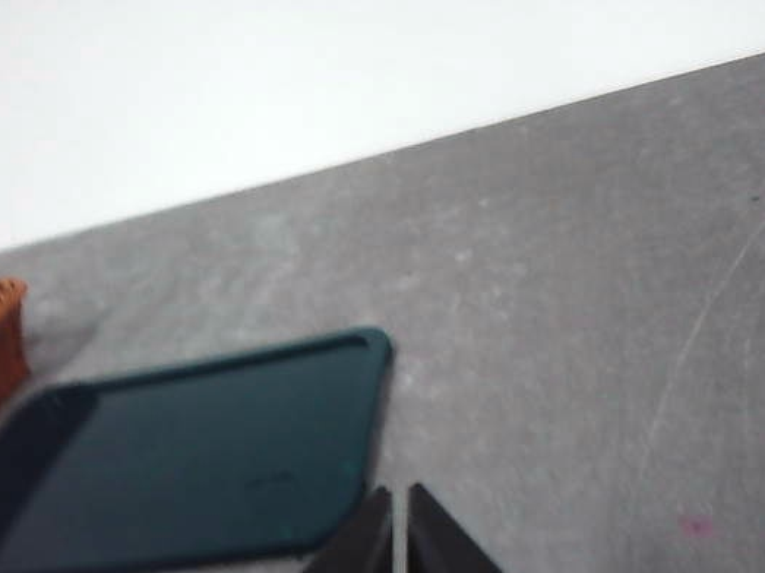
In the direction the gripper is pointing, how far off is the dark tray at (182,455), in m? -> That'd be 0.214m.
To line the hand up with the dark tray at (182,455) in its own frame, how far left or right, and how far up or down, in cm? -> You'd move 11.8cm left and 11.4cm down.
